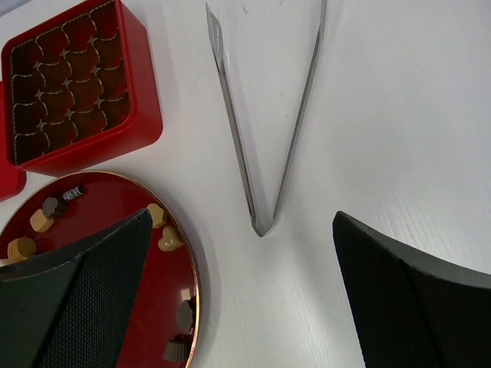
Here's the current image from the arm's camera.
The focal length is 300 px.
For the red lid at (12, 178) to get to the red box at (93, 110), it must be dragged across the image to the right.
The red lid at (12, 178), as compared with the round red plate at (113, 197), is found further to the left in the image.
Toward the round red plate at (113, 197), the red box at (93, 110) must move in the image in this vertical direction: down.
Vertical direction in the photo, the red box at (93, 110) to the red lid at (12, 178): down.
